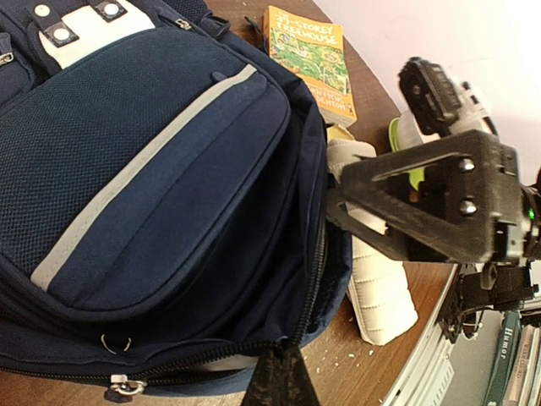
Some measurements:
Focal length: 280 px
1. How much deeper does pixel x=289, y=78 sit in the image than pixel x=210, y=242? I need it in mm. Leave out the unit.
98
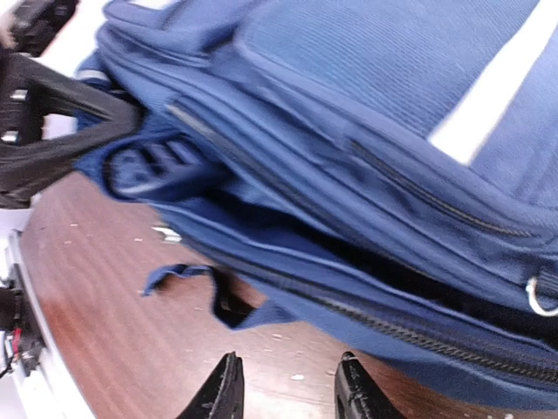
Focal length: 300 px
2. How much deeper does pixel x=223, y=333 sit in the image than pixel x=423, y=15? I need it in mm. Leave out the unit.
90
